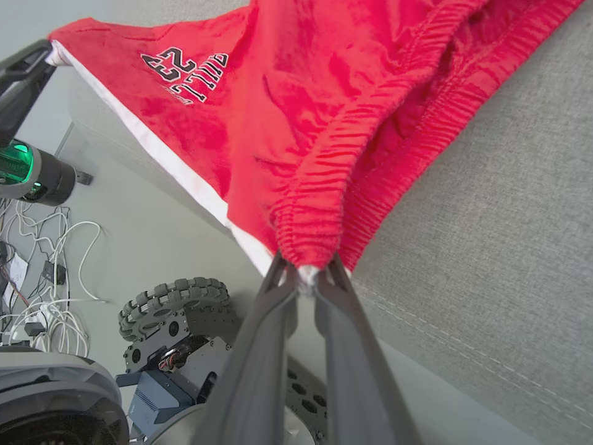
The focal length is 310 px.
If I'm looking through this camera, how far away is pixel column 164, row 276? approximately 74.9 cm
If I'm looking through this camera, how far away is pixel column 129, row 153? approximately 36.3 cm
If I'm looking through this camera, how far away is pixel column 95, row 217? approximately 97.6 cm
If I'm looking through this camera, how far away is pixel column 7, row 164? approximately 19.7 cm
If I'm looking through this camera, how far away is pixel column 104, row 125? approximately 39.2 cm
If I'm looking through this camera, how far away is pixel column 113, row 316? approximately 83.4 cm
